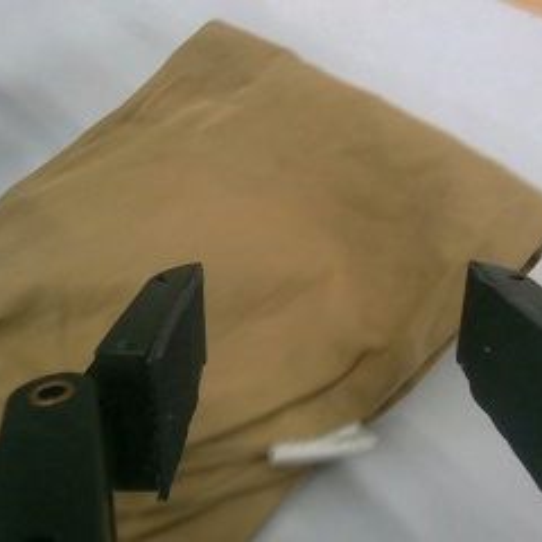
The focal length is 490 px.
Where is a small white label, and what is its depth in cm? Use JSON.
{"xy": [319, 443], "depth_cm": 14.4}
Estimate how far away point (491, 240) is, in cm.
14.9
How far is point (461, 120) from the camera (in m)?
0.22
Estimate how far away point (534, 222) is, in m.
0.15
